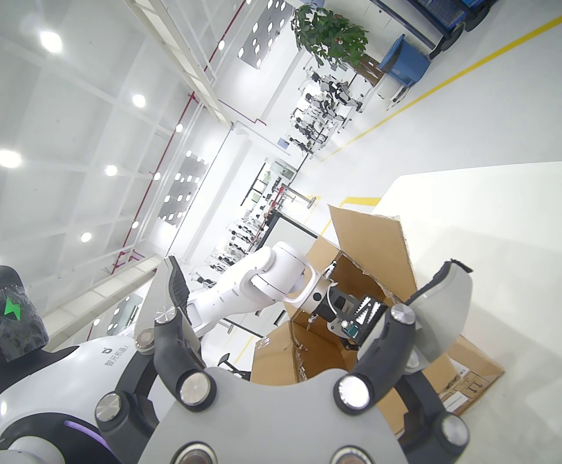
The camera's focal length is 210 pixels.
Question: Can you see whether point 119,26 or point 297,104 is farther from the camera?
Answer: point 297,104

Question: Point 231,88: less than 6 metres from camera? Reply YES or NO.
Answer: YES

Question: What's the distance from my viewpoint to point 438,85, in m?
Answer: 2.26

